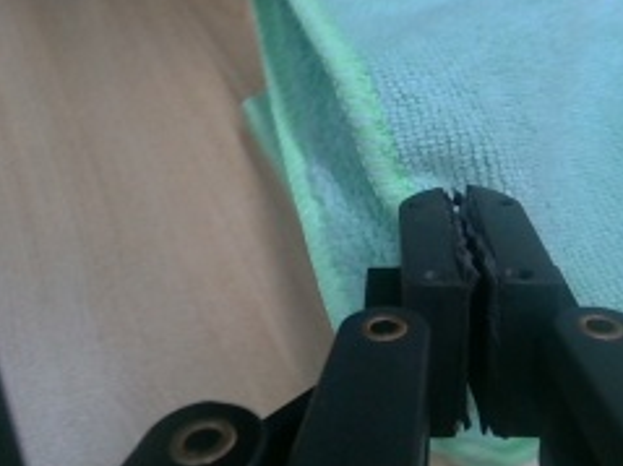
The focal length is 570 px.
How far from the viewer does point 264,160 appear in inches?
6.70

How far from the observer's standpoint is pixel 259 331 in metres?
0.149

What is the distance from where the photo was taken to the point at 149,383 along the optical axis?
147 millimetres

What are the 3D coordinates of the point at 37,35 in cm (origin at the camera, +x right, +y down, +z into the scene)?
(-8.9, -6.6, 19.9)

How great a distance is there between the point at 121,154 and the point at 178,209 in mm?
27

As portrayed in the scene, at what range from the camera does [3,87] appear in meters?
0.191

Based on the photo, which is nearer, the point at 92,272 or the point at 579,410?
the point at 579,410

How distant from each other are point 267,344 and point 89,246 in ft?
0.186

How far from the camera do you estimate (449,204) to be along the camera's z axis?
3.82 inches

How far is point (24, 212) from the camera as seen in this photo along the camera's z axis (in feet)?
0.562

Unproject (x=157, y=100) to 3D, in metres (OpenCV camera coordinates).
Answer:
(-0.047, -0.041, 0.183)

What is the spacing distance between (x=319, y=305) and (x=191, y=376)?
0.035 meters

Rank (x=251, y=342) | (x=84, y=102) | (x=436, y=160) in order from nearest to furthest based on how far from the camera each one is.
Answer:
(x=436, y=160)
(x=251, y=342)
(x=84, y=102)

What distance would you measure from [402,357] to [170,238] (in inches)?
4.31

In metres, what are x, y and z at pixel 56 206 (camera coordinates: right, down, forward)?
(-0.070, -0.008, 0.171)

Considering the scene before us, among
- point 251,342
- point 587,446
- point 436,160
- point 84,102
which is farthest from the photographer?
point 84,102

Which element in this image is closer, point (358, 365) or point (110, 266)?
point (358, 365)

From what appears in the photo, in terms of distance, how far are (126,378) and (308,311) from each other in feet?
0.152

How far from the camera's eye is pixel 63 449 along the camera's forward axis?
0.469 feet

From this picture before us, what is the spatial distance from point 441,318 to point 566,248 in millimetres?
46

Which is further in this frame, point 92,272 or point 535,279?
point 92,272

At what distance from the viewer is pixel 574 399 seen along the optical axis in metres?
0.060

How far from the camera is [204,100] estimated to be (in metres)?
0.181
